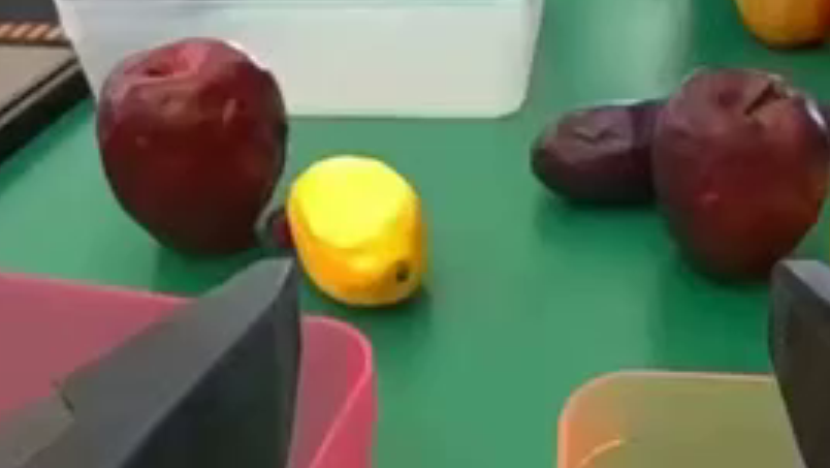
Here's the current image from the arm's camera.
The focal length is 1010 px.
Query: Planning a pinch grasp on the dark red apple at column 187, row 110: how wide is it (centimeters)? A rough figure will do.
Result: ~7 centimetres
